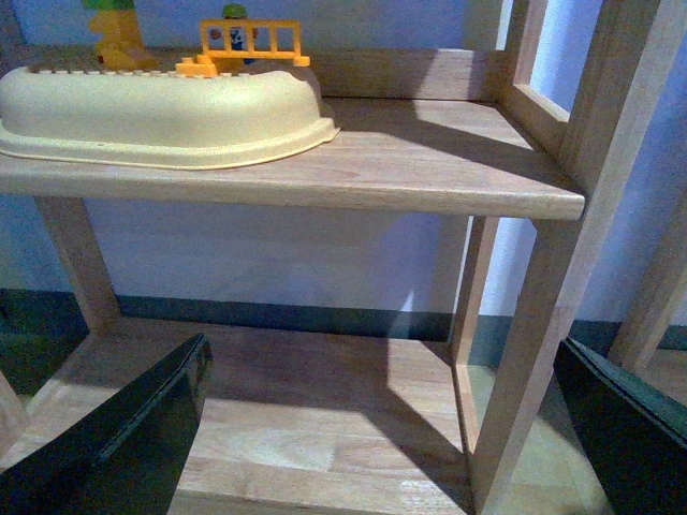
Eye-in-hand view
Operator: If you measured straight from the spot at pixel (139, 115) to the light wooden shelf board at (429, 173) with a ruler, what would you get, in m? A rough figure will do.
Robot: about 0.20 m
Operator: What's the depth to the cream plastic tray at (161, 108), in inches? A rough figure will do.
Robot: about 11 in
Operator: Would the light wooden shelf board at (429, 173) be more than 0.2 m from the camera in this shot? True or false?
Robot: true
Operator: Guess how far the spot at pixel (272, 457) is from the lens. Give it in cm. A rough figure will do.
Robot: about 54 cm
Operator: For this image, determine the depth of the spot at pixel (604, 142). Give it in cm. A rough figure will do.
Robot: about 25 cm
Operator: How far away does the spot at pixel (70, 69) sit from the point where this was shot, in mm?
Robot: about 319 mm
